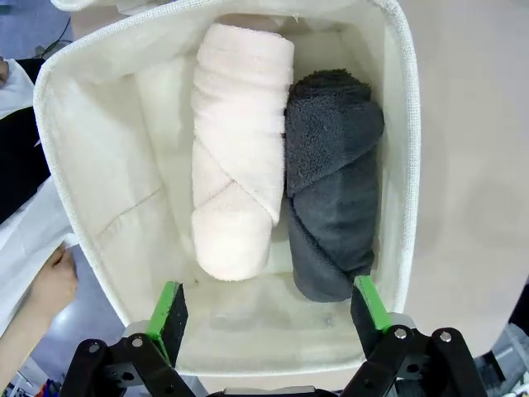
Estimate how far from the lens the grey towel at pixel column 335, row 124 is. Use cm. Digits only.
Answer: 20.1
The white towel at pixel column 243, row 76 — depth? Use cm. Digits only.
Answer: 20.5
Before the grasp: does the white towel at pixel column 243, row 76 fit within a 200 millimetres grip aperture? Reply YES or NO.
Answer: YES
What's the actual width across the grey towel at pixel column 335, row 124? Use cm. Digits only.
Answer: 7.2
